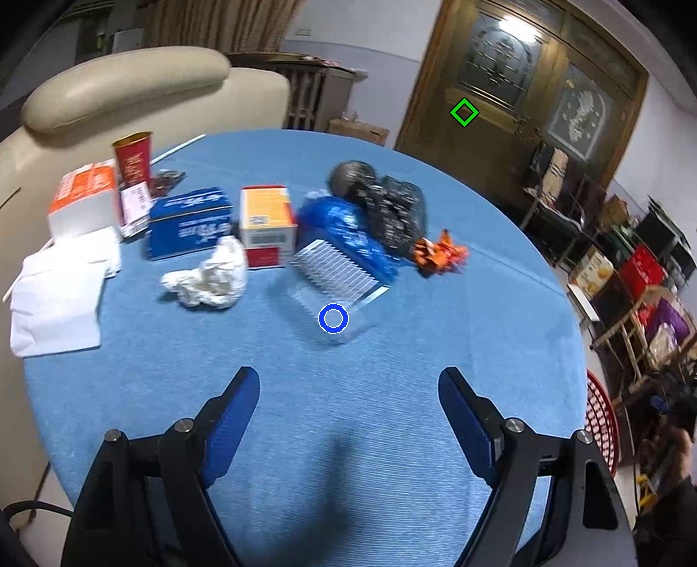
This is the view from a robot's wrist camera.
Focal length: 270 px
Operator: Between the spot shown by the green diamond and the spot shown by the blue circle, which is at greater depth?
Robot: The spot shown by the green diamond
